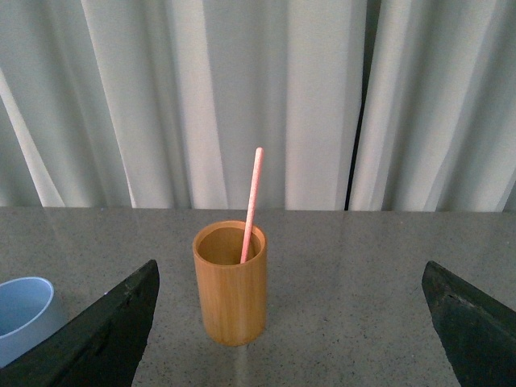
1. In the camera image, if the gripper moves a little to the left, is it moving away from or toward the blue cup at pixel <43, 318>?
toward
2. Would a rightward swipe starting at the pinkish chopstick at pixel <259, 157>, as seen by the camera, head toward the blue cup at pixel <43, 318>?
no
